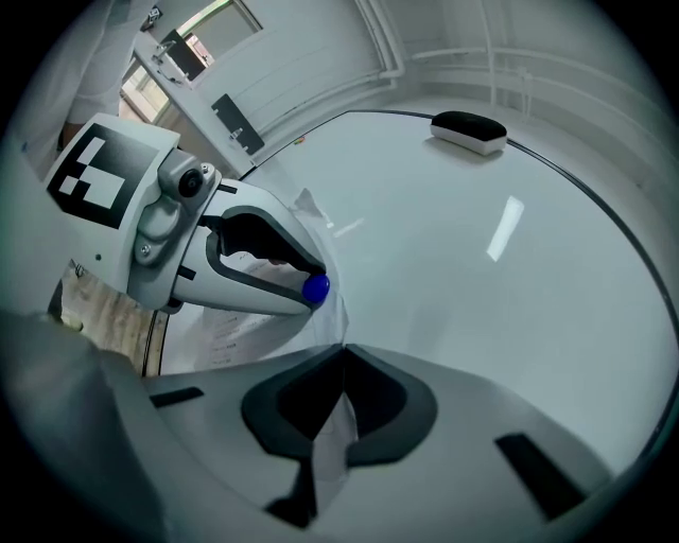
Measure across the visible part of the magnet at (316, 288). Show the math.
Real span ~ 2.2 cm
Opposite edges: (304, 282), (327, 293)
Span in the image = sqrt((327 - 304)**2 + (293 - 282)**2) = 25 px
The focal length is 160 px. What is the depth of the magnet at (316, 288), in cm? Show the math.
Depth = focal length * real span / span in the image = 160 * 2.2 / 25 = 14.1 cm
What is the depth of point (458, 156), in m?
0.156
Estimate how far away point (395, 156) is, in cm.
20.8
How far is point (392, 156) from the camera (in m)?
0.212
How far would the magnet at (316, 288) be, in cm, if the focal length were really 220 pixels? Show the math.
Depth = focal length * real span / span in the image = 220 * 2.2 / 25 = 19.4 cm
